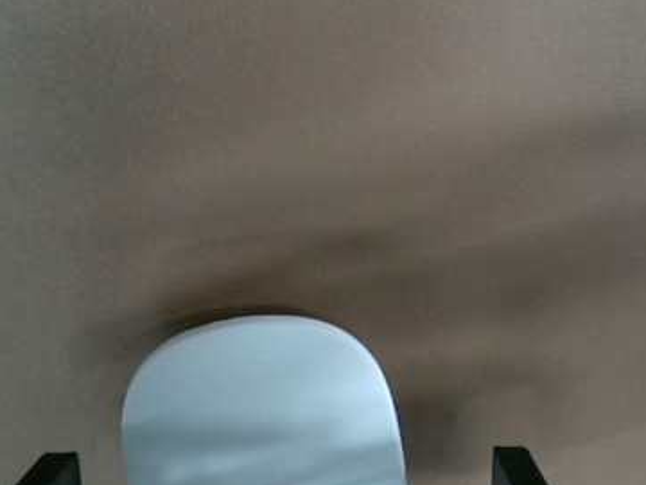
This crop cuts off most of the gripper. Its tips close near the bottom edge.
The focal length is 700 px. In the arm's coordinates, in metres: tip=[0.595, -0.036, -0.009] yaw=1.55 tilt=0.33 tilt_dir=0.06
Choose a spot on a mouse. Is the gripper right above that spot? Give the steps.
Mouse: at (262, 444)
Where the gripper would land: (290, 463)
Offset right in the image: about -0.003 m
Offset up in the image: about 0.020 m
Image right, in the arm's axes = (cos(yaw), sin(yaw)) = (cos(1.55), sin(1.55)) = (0.021, 1.000)
Image up, in the arm's axes = (-sin(yaw), cos(yaw)) = (-1.000, 0.021)
Move = offset right * image right + offset up * image up = -0.003 * (0.021, 1.000) + 0.020 * (-1.000, 0.021) = (-0.020, -0.003) m
New position = tip + move = (0.595, -0.036) + (-0.020, -0.003) = (0.575, -0.039) m
Length of the move = sqrt((-0.020)^2 + (-0.003)^2) = 0.02022 m
Lined up (within 0.02 m)? 0.02022 >= 0.02, so no
